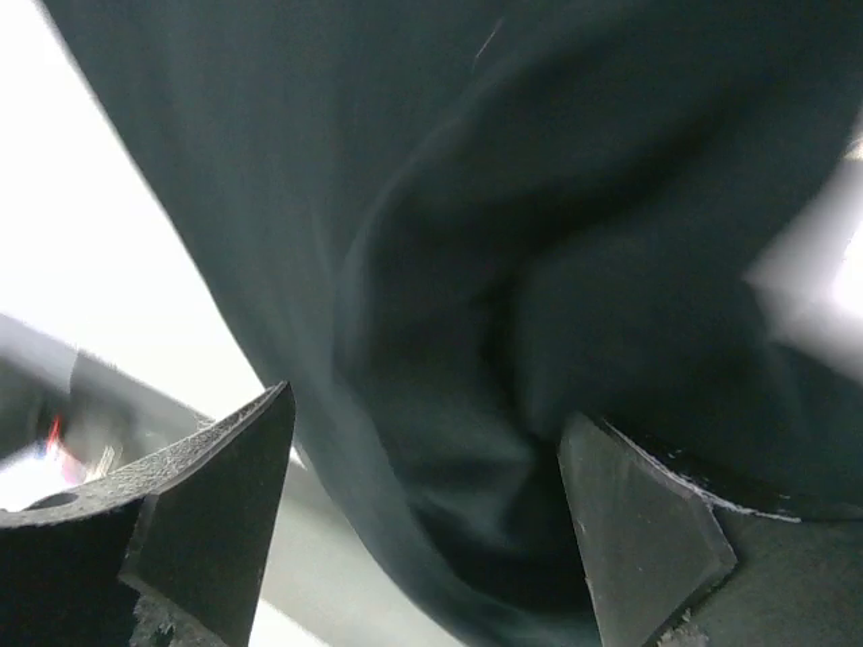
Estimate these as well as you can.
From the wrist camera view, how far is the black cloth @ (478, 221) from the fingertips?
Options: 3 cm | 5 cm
5 cm
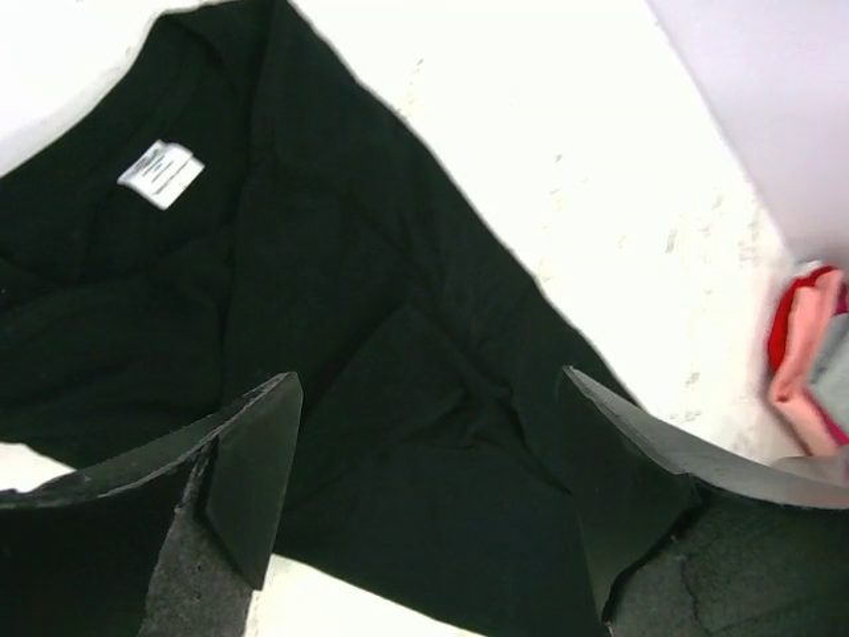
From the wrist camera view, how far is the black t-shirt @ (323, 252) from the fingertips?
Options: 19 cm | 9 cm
19 cm
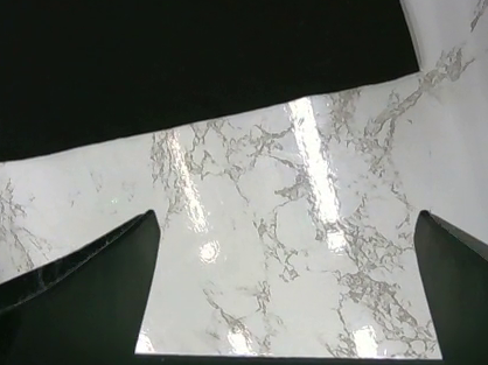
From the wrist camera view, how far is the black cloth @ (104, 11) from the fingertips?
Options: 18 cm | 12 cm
18 cm
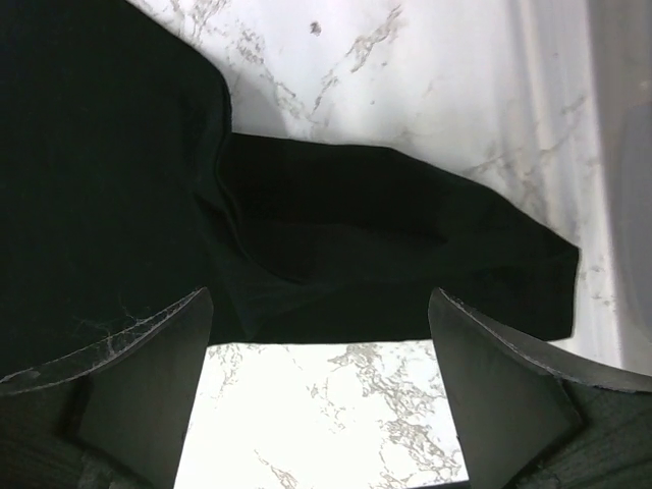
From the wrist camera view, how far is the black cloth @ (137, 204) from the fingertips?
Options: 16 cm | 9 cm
16 cm
